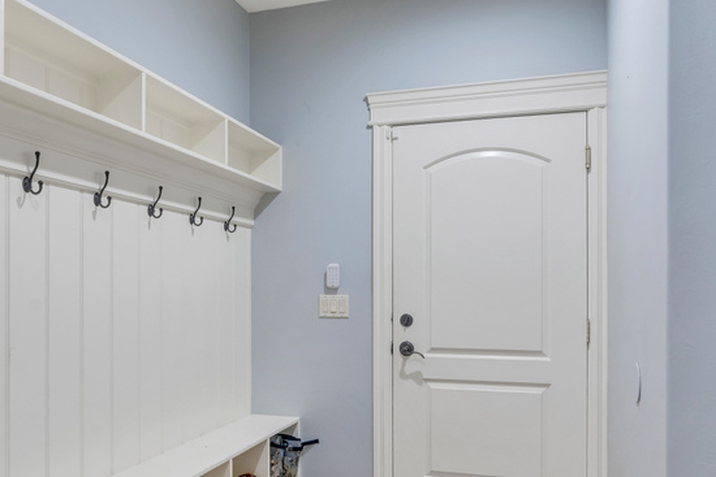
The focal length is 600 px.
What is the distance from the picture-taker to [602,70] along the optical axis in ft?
8.84

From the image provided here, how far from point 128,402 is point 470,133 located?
1.86 meters

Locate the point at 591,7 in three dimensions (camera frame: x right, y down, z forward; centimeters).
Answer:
(101, -99, 277)

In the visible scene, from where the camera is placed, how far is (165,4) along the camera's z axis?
2510mm

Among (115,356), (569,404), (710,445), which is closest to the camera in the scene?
(710,445)

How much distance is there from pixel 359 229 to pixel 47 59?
1.52 m

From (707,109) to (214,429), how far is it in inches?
85.5

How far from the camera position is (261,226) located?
3058mm

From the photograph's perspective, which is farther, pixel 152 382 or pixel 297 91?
pixel 297 91

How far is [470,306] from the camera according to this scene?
2763 millimetres

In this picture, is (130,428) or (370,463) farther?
(370,463)

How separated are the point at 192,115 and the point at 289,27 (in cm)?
91

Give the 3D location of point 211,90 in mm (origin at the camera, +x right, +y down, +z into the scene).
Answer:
(-666, -657, 2804)

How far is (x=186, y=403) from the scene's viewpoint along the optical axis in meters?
2.39

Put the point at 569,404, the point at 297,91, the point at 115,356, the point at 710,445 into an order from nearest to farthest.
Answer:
the point at 710,445 → the point at 115,356 → the point at 569,404 → the point at 297,91

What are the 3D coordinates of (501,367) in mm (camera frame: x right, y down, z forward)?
(649, 592, 2698)

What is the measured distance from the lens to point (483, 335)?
273 centimetres

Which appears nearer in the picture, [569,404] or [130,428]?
[130,428]

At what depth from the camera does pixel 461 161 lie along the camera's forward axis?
2.84 meters

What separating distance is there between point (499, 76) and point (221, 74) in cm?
128

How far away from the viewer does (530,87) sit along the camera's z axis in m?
2.78

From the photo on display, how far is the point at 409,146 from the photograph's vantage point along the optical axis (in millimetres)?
2906

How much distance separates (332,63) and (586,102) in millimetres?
1193
